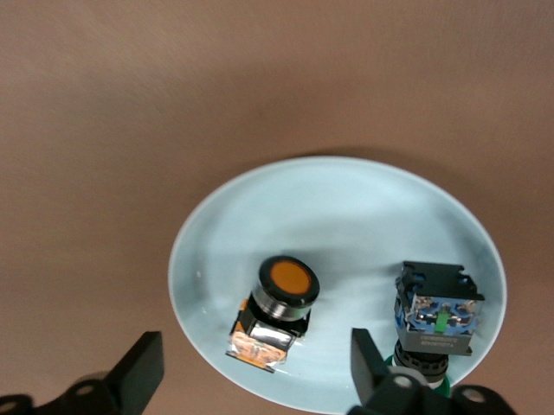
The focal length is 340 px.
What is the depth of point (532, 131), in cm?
14.5
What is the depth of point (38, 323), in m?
0.257
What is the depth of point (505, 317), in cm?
19.2
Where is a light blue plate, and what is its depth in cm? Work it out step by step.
Location: (351, 216)
Edges: (180, 322), (490, 239)
Apparent span = sqrt((490 - 180)^2 + (322 - 239)^2) = 321 px
True span: about 17.6 cm
Depth = focal length * true span / apparent span = 340 * 17.6 / 321 = 18.6 cm
